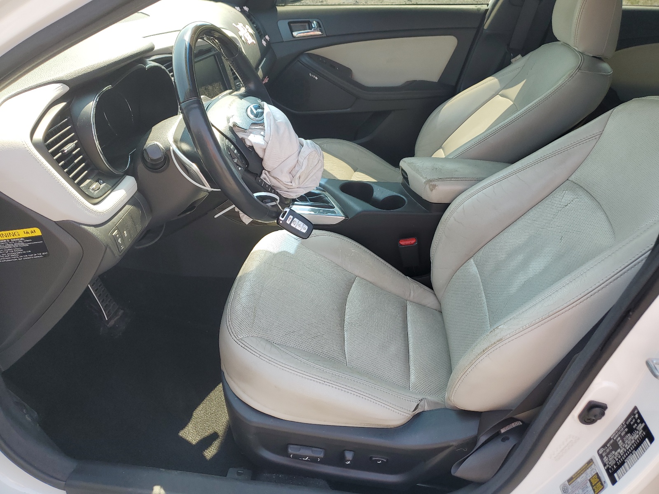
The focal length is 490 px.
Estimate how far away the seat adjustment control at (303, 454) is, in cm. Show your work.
Endpoints: (287, 450), (324, 455)
Actual size: about 7.3 cm
Size in the image = sqrt((324 - 287)^2 + (455 - 450)^2) = 37 px
Depth = focal length * actual size / size in the image = 490 * 7.3 / 37 = 96.7 cm
